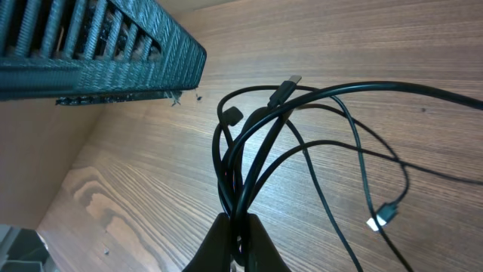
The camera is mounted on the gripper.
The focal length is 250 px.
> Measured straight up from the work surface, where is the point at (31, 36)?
Roughly 33.4 cm
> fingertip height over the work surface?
Roughly 25.8 cm
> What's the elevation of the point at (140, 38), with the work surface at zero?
Roughly 31.4 cm
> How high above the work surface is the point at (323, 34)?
Roughly 0.0 cm
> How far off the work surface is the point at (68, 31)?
Roughly 32.9 cm
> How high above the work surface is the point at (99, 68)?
Roughly 31.9 cm
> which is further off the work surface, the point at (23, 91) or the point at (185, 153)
The point at (23, 91)
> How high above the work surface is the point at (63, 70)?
Roughly 32.5 cm
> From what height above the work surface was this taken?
Roughly 34.3 cm
